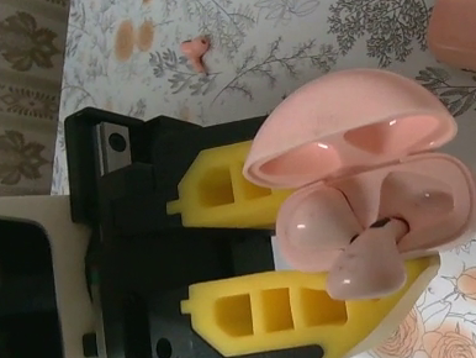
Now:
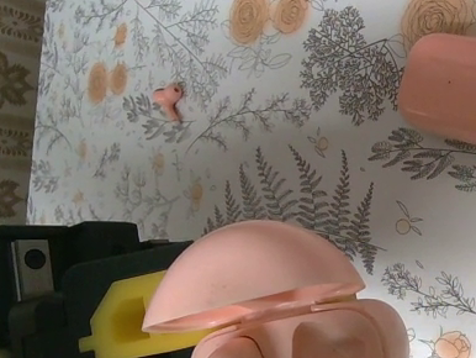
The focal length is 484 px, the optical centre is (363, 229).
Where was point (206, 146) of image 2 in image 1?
[232, 96]
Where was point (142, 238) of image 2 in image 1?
hidden
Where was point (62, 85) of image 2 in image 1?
[89, 45]
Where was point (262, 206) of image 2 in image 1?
hidden
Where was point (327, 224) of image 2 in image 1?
hidden
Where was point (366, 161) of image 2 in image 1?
hidden
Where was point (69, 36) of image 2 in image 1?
out of view
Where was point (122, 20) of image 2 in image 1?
out of view
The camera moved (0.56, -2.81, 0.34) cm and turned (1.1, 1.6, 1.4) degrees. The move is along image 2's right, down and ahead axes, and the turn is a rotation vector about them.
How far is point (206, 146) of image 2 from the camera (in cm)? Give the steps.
Match in image 1: (232, 96)
Lens distortion: small
With the camera's turn undone = (232, 96) rotated by (-1.1, -1.6, -1.4) degrees = (215, 108)
Shift in y = 108 − 146 = -38 px
Pixels from centre = 108 − 229 = -121 px
Depth = (focal length × move down − pixels from centre × move ahead) ÷ shift = (484 × (-2.81) − (-121) × 0.34) ÷ (-38) = (-1360.04 − (-41.14)) ÷ (-38) = -1318.9 ÷ (-38) = 34.7 cm
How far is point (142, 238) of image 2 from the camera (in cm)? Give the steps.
Match in image 1: hidden, so can't triangulate
Estimated depth ≈ 40.2 cm
